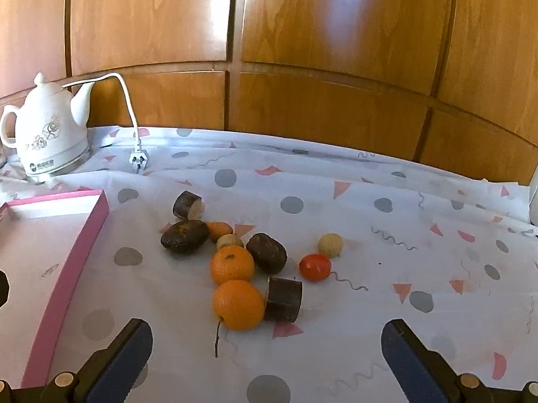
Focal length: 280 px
- the small red fruit at [313, 265] est. width: 3.1 cm
- the potato at [185, 237] grasp width: 4.3 cm
- the white kettle at [51, 132]/the small red fruit at [313, 265] closer to camera: the small red fruit
